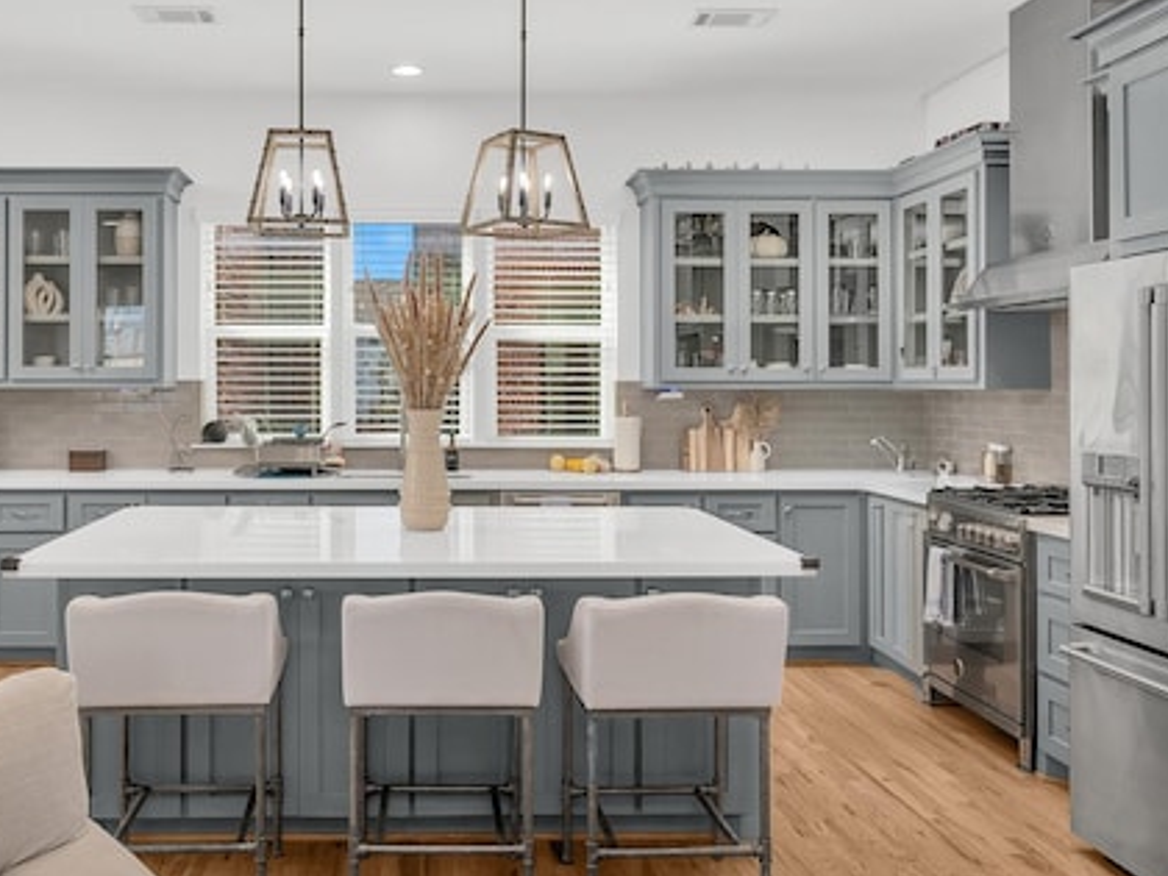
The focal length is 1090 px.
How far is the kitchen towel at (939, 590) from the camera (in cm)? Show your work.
Endpoints: (941, 546), (937, 623)
Actual size ≈ 33.3 cm
Size in the image = sqrt((941 - 937)^2 + (623 - 546)^2) = 77 px
Depth = focal length * actual size / size in the image = 1090 * 33.3 / 77 = 471.4 cm
